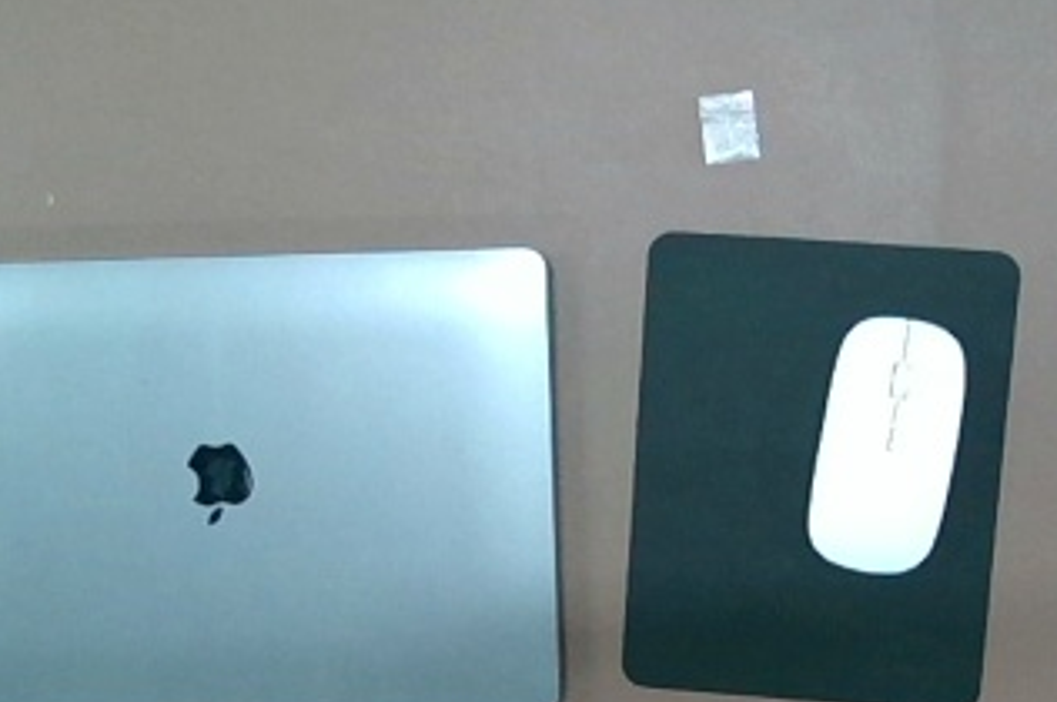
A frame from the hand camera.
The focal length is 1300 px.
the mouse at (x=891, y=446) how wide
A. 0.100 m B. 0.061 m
B.
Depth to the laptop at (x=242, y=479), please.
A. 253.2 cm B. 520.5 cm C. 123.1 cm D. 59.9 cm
D.
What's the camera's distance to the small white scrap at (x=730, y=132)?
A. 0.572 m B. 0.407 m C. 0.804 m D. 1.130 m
A.
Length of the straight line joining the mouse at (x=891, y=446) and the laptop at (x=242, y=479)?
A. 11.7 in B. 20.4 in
A.
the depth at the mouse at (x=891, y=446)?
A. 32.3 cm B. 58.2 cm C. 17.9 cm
B.
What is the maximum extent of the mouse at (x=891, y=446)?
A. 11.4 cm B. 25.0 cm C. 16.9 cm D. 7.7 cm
A.
